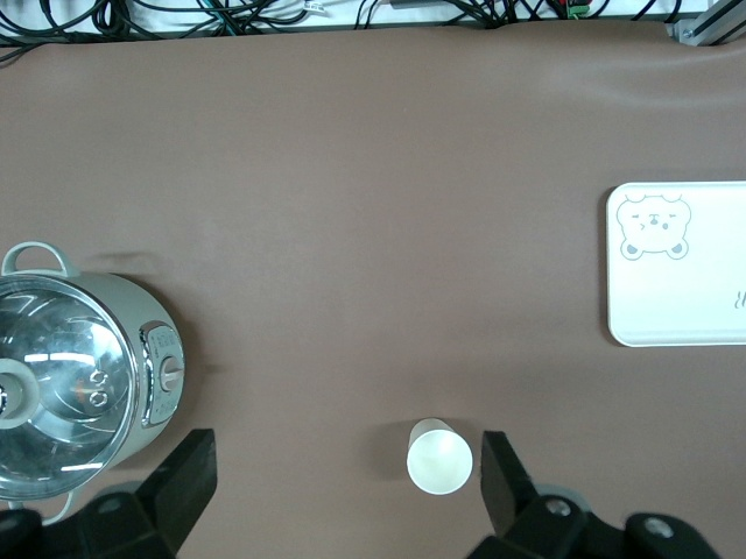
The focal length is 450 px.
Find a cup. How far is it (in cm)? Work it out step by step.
Position in the image: (438, 457)
Edges: (407, 456), (471, 456)
Span in pixels = 471 − 407 = 64 px
Physical span ≈ 7.4 cm
Distance from the camera = focal length × physical span ÷ span in pixels = 450 × 7.4 ÷ 64 = 52.0 cm
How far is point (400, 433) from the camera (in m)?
0.61
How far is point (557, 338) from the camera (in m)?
0.61
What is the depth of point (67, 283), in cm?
48.5
